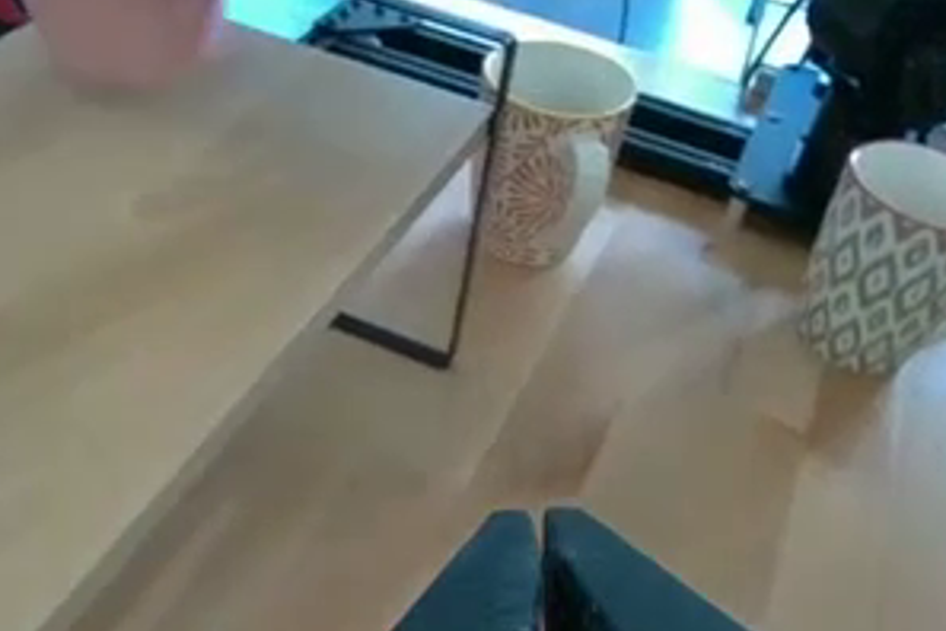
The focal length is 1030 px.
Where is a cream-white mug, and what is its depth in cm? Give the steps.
Position in the image: (571, 100)
Edges: (531, 263), (582, 49)
Apparent span = sqrt((582 - 531)^2 + (263 - 49)^2) = 220 px
Real span ≈ 12.1 cm
Distance = focal length * real span / apparent span = 1030 * 12.1 / 220 = 56.6 cm
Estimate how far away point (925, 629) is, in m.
0.45
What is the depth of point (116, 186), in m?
0.36
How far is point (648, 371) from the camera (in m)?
0.56
